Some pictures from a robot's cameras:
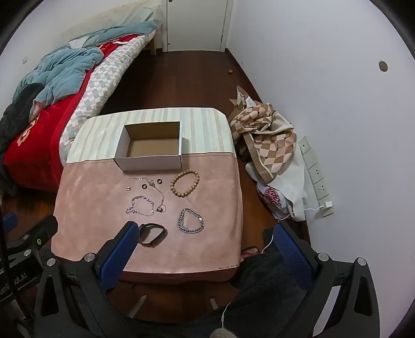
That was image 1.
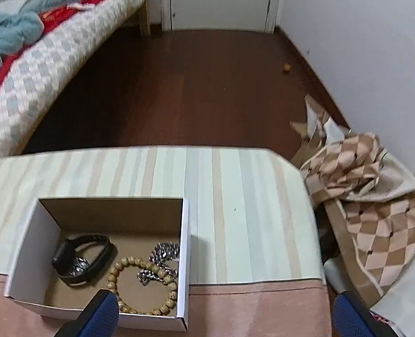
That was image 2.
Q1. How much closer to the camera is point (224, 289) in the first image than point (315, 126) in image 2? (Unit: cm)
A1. 15.5 cm

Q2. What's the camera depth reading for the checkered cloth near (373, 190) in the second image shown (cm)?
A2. 64.7 cm

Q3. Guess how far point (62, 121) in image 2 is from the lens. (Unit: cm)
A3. 125.1 cm

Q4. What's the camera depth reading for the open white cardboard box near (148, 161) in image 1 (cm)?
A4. 39.6 cm

